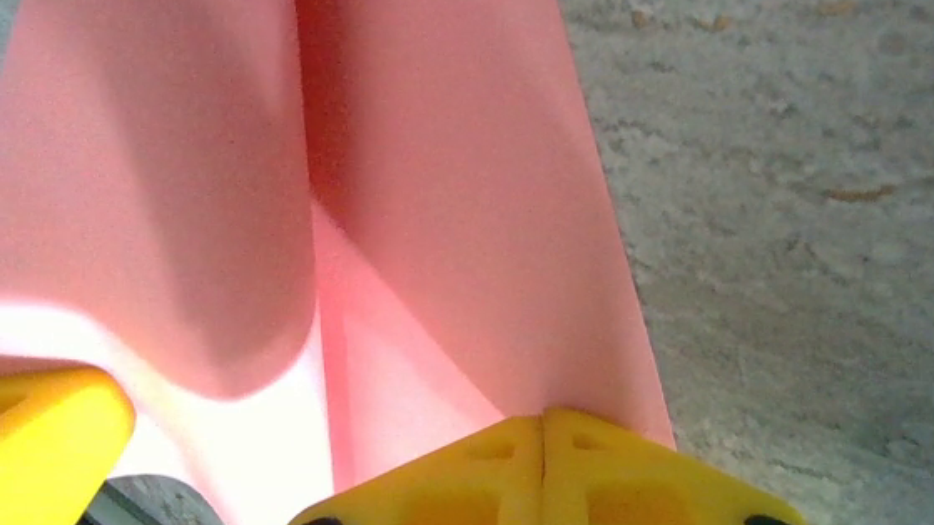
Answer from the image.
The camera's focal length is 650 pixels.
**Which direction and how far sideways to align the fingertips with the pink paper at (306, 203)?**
0.038 metres to the left

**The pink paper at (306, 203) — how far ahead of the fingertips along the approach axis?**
0.025 metres

